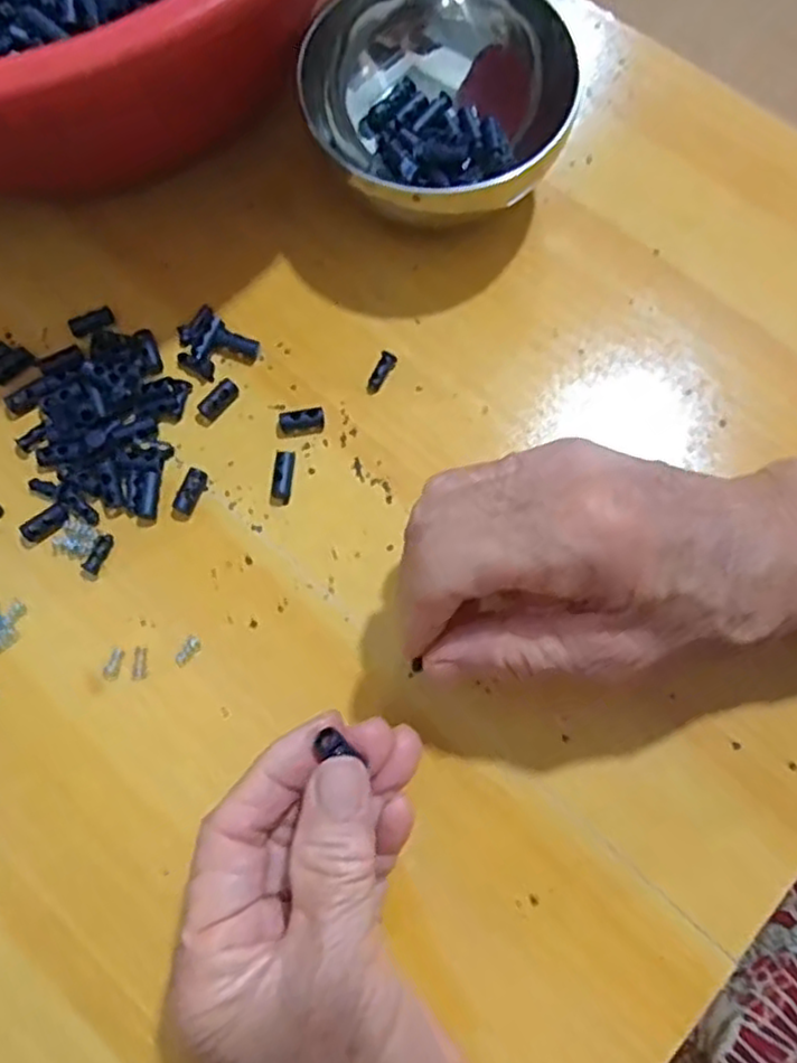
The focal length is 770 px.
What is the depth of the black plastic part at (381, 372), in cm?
32.2
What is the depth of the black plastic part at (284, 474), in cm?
31.2
